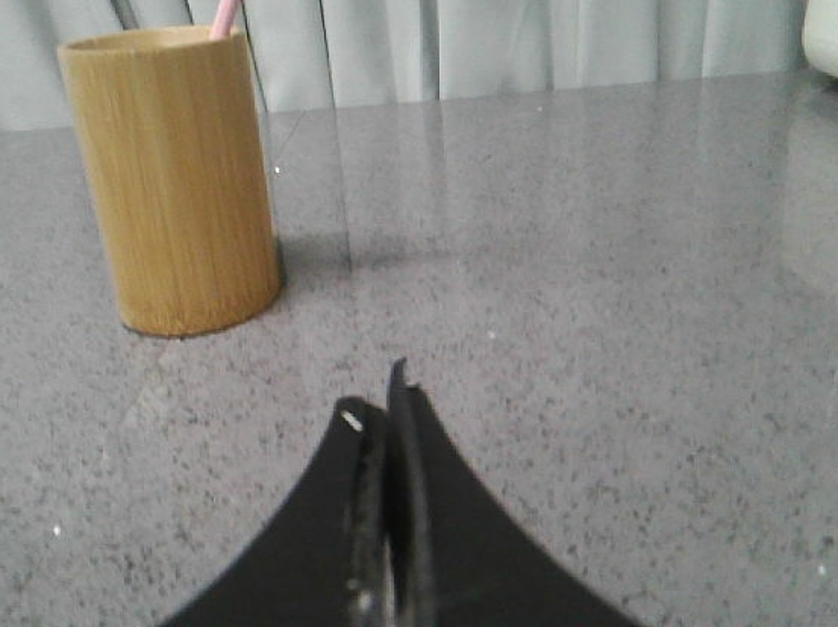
(1) How wide should I open the fingers to get around the bamboo holder near [159, 97], in centimeters? Leave out the unit.
Solution: 7.7
(2) how long the bamboo holder near [159, 97] in real life
Answer in centimeters. Leave out the unit.
Solution: 15.1
(3) From where this photo was taken, how far away is the bamboo holder near [159, 97], in centimeters? Leave out the unit.
Solution: 30.7
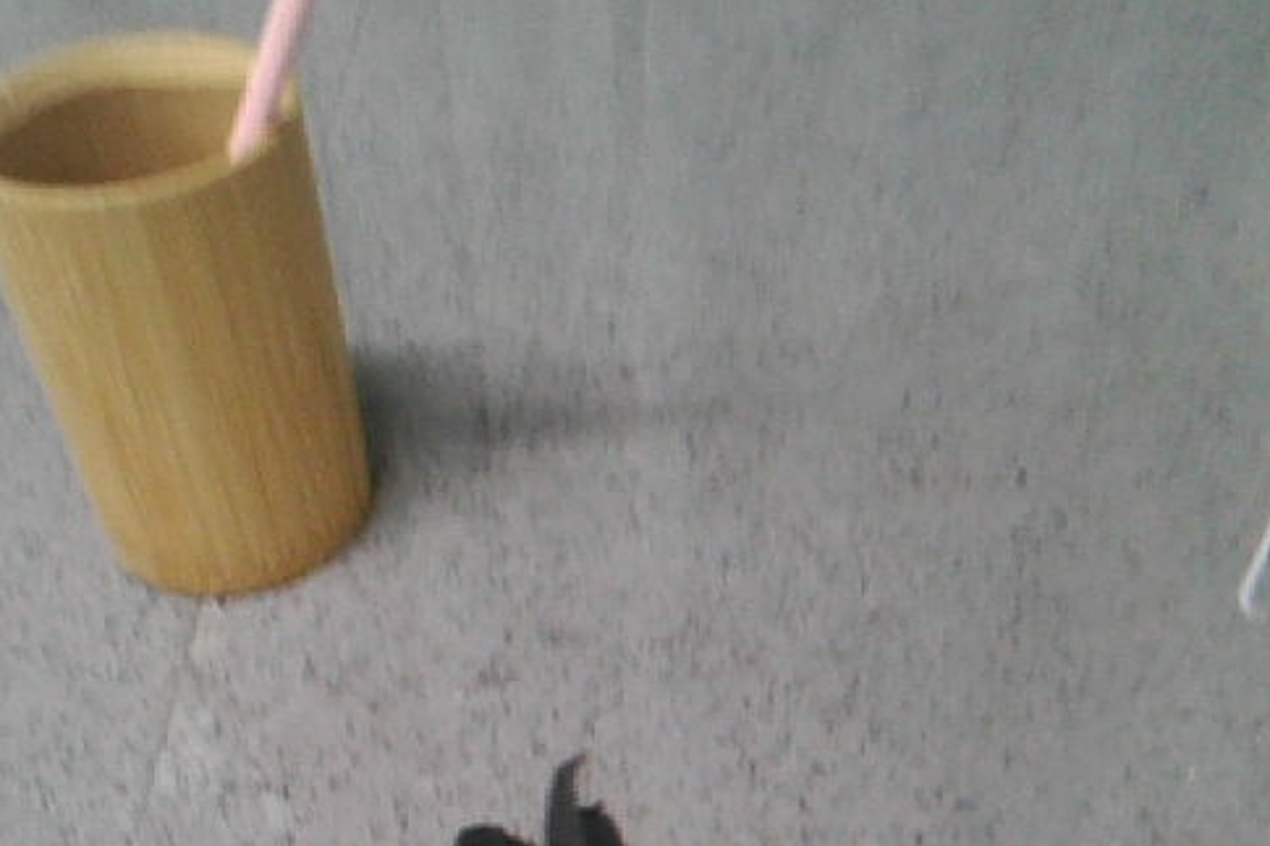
(4) From where this photo was taken, how far away is the pink chopstick near [294, 19], in centimeters? Leave out the unit.
Solution: 27.4
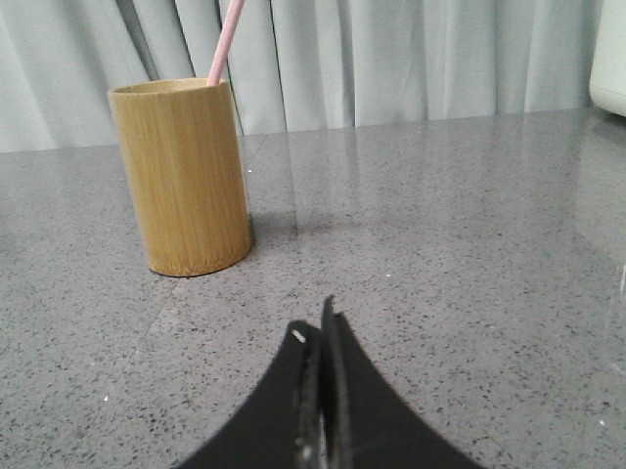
(5) From where this photo was taken, how far away is the pink chopstick near [231, 28], in centimeters? Leave out the unit.
Solution: 31.0
